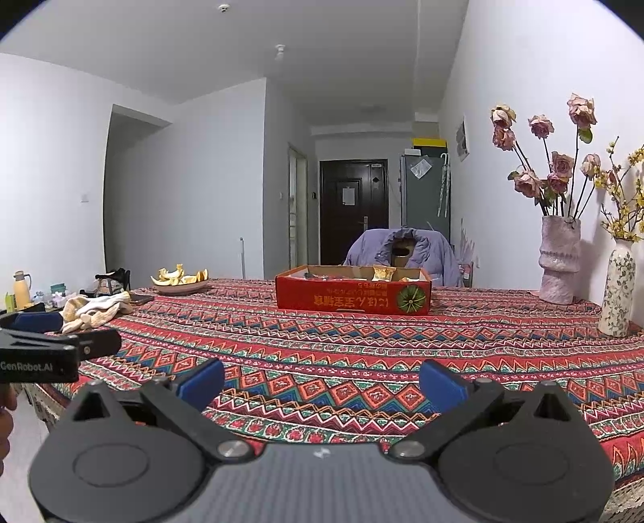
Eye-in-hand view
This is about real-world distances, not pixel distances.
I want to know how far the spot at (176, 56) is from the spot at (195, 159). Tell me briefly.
roughly 133 centimetres
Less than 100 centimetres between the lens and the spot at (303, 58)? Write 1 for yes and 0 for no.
0
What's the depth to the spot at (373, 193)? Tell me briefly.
The camera is 480 centimetres from the spot at (373, 193).
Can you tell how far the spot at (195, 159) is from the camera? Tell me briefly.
Looks like 307 centimetres.
